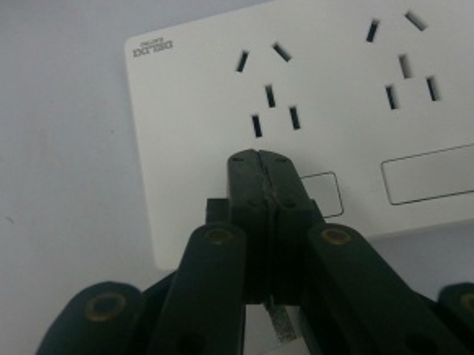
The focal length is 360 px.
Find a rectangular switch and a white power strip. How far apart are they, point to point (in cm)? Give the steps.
Rectangular switch: at (440, 173), depth ~ 10.7 cm
White power strip: at (388, 75), depth ~ 11.3 cm
Gap across the image ~ 3.4 cm
Depth gap = 11.3 - 10.7 = 0.6 cm
Straight-line distance = sqrt(gap across the image**2 + depth gap**2) = sqrt(3.4**2 + 0.6**2) = 3.5 cm
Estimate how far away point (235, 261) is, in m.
0.064
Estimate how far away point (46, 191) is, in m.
0.150
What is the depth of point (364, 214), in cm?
10.9
